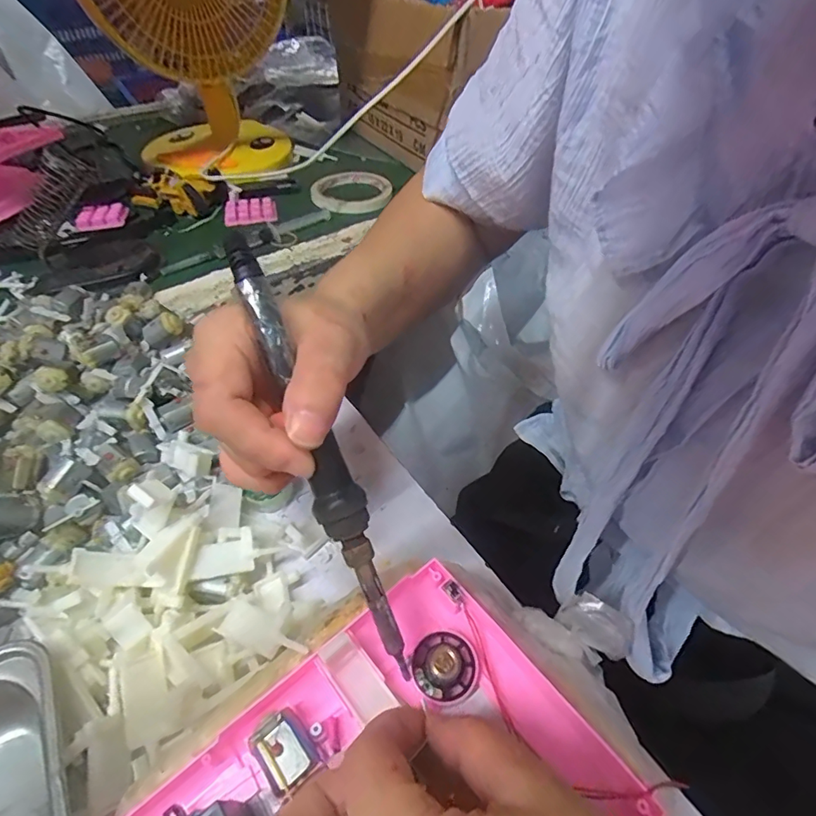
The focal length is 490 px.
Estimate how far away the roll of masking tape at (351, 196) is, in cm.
61.1
